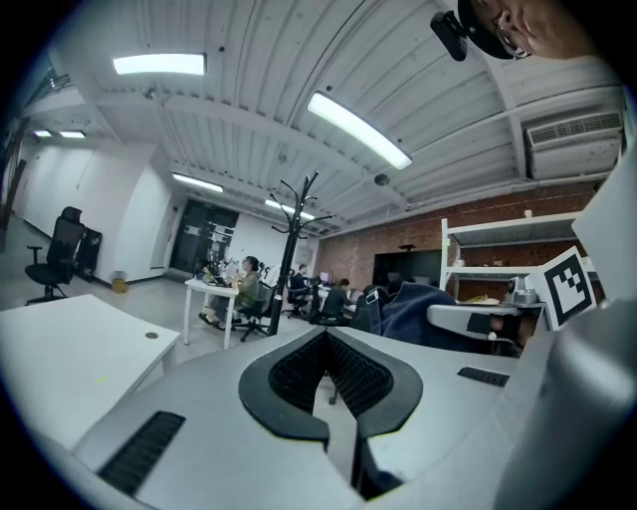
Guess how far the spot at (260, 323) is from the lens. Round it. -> 2.1 m
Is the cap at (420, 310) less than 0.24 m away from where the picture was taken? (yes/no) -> yes
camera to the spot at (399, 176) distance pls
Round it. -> 2.2 m
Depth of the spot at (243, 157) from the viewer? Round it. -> 2.3 m
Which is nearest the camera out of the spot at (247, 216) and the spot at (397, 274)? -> the spot at (397, 274)
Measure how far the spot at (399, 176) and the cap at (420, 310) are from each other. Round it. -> 2.7 m
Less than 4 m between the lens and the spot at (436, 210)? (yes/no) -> yes
